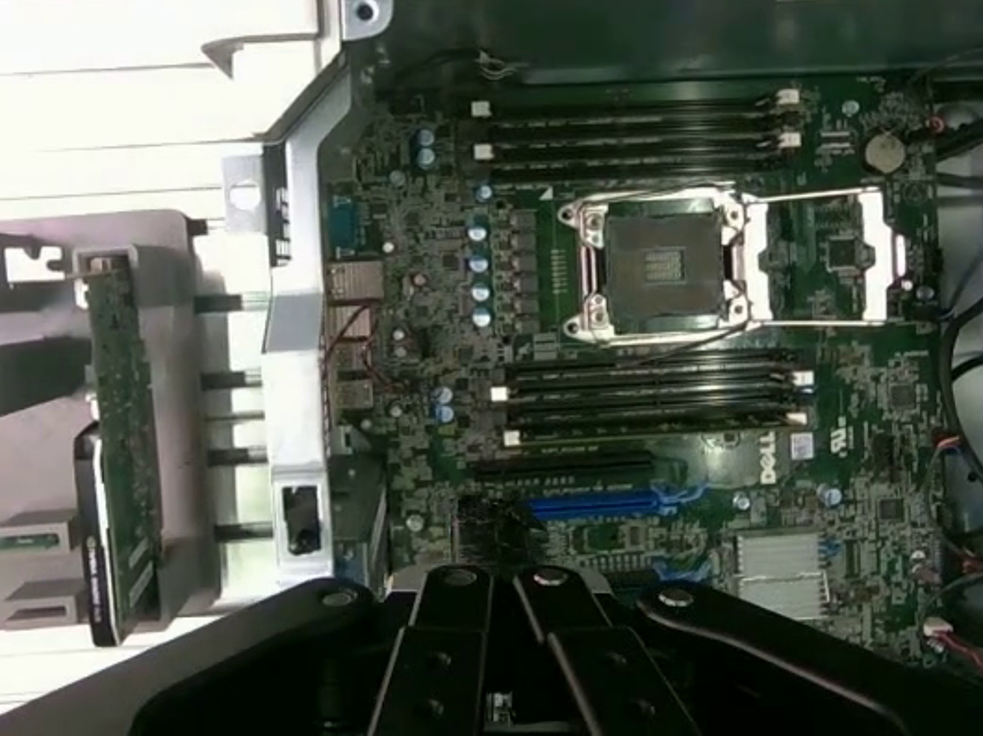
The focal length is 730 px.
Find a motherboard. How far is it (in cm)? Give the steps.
Pixel: (664, 312)
Opposite edges: (632, 86), (632, 590)
Size in pixels = 590 - 86 = 504 px
Actual size ≈ 25.1 cm
Depth = focal length × actual size / size in pixels = 730 × 25.1 / 504 = 36.4 cm
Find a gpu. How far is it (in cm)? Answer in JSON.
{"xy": [121, 438], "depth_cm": 31.0}
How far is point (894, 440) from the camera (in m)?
0.36
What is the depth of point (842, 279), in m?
0.36
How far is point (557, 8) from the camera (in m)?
0.23
